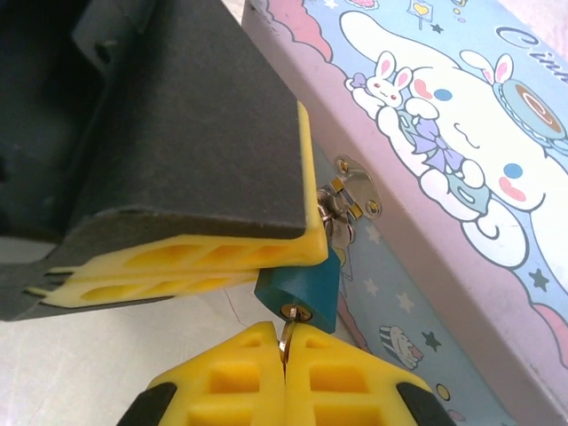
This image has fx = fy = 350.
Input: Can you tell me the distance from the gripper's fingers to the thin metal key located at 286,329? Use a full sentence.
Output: The gap from the gripper tips to the thin metal key located at 286,329 is around 0.8 cm.
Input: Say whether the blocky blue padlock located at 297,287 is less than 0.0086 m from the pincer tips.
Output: nope
